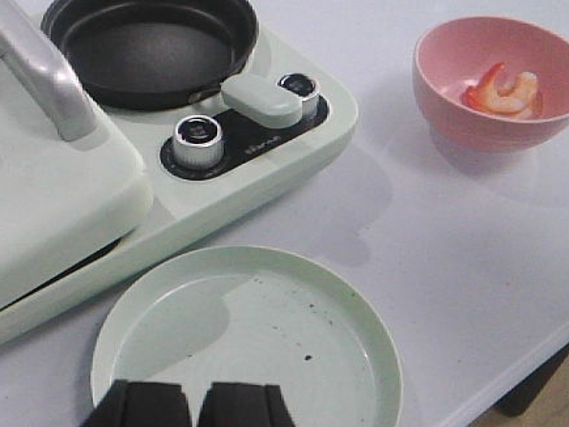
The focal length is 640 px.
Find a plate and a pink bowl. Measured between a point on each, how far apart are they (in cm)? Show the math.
Plate: pixel (236, 313), depth ≈ 42.5 cm
Pink bowl: pixel (455, 51), depth ≈ 54.2 cm
Offset in the image plane ≈ 28.7 cm
Depth offset = 54.2 - 42.5 = 11.7 cm
Total distance = sqrt(offset in the image plane^2 + depth offset^2) = sqrt(28.7^2 + 11.7^2) = 31.0 cm
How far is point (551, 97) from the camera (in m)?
0.52
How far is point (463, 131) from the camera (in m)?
0.48
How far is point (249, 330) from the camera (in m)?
0.42
